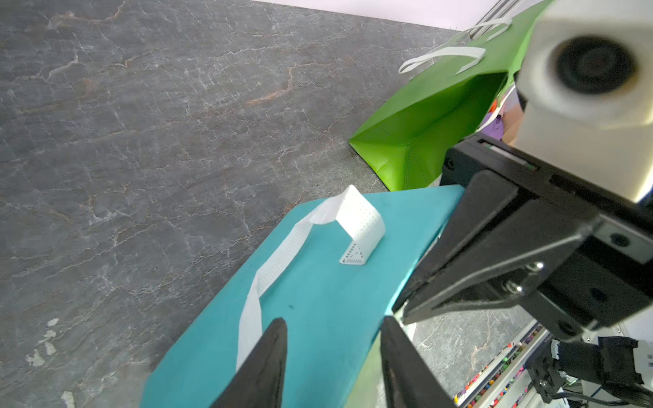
From the current fingertip position, the green bag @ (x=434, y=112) is reached by moving 14 cm to the right, 5 cm up and 26 cm forward.
